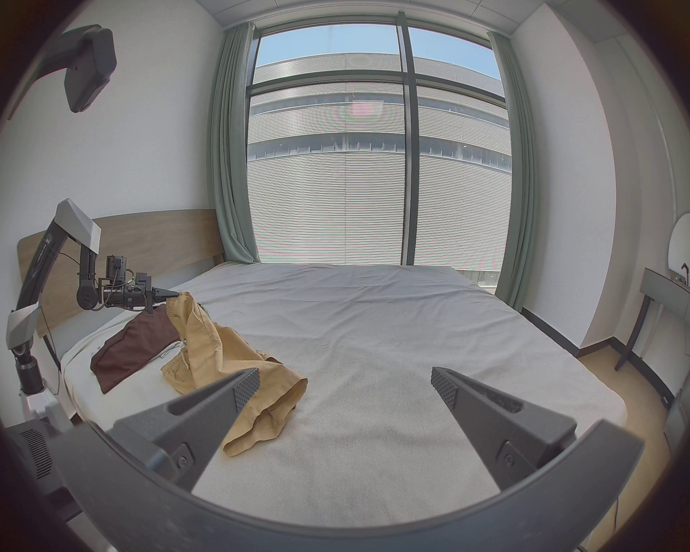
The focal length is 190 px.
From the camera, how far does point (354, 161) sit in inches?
53.80

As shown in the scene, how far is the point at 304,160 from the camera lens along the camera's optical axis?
136.2 centimetres

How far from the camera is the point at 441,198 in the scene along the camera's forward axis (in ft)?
4.30

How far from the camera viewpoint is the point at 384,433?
27.4 centimetres

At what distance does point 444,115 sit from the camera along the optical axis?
111.7 centimetres

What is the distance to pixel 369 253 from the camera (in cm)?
158.0

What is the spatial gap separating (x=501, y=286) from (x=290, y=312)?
1.73 metres

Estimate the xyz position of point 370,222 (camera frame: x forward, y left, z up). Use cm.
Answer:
(151.0, -21.7, 44.6)

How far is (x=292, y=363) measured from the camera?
0.46m

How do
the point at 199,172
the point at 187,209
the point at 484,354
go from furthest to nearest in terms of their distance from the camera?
the point at 199,172
the point at 187,209
the point at 484,354

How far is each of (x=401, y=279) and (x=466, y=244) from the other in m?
0.79

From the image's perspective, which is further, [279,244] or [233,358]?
[279,244]

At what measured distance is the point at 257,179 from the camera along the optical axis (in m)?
1.39

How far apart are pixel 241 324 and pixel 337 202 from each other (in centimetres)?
119.5

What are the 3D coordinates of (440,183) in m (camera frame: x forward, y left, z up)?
(1.276, -0.752, 0.730)

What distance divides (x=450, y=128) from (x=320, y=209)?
1.30m

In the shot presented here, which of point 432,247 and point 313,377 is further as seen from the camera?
point 432,247

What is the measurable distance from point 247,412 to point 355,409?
0.699ft

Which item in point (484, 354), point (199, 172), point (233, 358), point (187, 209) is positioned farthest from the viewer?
point (199, 172)

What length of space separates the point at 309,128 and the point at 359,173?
580mm

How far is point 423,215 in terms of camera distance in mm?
1358

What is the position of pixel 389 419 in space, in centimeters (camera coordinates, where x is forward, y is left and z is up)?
(30.1, -8.8, -27.8)

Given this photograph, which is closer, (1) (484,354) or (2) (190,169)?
(1) (484,354)
